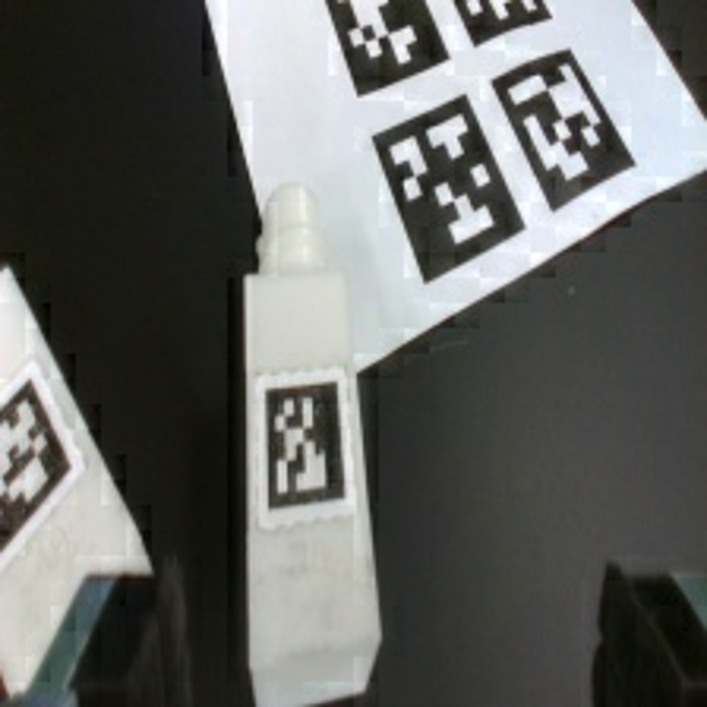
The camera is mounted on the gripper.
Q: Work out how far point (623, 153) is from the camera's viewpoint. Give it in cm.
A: About 22.5cm
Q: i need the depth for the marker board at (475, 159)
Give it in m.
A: About 0.215m
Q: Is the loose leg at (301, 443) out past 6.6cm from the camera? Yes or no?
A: Yes
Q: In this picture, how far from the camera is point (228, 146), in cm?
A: About 20.3cm
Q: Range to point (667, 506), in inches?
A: About 6.7in
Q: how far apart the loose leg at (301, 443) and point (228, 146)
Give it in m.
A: About 0.102m
